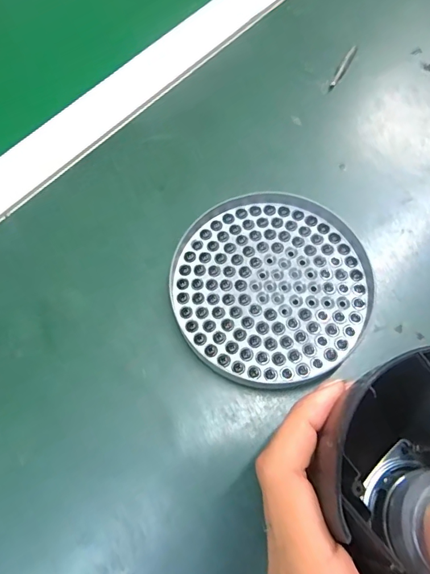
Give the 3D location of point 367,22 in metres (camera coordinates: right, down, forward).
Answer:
(0.121, -0.211, 0.345)

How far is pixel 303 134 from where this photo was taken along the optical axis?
30.7cm

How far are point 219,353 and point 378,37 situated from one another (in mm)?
279

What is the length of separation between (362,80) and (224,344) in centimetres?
22.7

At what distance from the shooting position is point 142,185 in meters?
0.290

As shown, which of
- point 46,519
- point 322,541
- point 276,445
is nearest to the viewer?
point 322,541

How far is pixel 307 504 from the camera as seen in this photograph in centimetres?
15.2

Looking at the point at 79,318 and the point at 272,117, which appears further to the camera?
the point at 272,117

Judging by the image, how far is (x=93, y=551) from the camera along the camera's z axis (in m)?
0.214

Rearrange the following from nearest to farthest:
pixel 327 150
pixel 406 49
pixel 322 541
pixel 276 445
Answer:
pixel 322 541 < pixel 276 445 < pixel 327 150 < pixel 406 49

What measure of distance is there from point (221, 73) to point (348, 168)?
118 mm

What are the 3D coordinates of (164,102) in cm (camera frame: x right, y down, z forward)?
(-3.7, -13.4, 31.4)

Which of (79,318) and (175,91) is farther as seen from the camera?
(175,91)

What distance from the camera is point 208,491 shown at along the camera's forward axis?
226 mm

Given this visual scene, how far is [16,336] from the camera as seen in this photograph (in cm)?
25.6

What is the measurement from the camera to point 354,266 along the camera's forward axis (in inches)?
10.06

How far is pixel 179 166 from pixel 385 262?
14.8 centimetres

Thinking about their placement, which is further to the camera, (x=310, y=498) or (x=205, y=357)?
(x=205, y=357)

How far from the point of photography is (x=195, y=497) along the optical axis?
0.225 metres

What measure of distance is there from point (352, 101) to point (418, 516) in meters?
0.271

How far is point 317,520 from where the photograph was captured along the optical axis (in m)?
0.149

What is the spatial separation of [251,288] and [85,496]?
0.467 feet

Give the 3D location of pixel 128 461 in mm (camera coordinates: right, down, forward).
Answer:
(-47, 94, 233)
